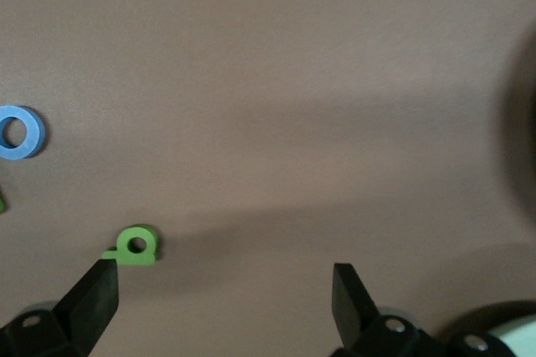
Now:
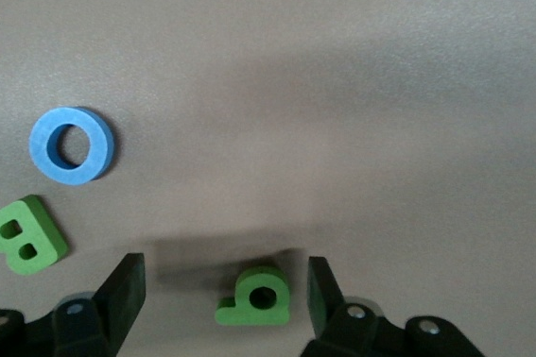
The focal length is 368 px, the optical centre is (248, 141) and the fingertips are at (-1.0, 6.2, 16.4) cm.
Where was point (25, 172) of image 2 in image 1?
out of view
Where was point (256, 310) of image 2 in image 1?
[131, 253]
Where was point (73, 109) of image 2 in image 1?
[17, 107]
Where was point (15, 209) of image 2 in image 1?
out of view
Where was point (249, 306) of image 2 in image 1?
[126, 250]
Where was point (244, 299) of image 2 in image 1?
[123, 245]
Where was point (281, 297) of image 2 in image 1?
[149, 245]
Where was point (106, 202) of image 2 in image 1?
[35, 175]
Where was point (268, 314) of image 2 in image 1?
[139, 257]
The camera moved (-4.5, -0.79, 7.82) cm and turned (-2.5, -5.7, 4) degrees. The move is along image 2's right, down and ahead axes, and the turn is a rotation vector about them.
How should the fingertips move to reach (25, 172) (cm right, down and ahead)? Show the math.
Same point in image 1: out of view, so can't triangulate
Depth ≈ 15.9 cm
Right of the camera ≈ -9.8 cm
Down from the camera ≈ 1.3 cm
From the fingertips = (right, down, depth) - fingertips = (-9.8, 1.3, 15.9) - (-1.0, 6.2, 16.4) = (-8.8, -4.9, -0.5) cm
Between the fingers? no
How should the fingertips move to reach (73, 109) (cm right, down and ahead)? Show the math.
Same point in image 1: (17, 107)
Lens distortion: small, but the shift is too small to rely on once the turn is undone
Depth ≈ 14.7 cm
Right of the camera = (x - centre x) * depth / focal length = (73 - 248) * 14.7 / 368 = -7.0 cm
Down from the camera = (y - centre y) * depth / focal length = (109 - 141) * 14.7 / 368 = -1.3 cm
From the fingertips = (right, down, depth) - fingertips = (-7.0, -1.3, 14.7) - (-1.0, 6.2, 16.4) = (-6.0, -7.5, -1.7) cm
Between the fingers? no
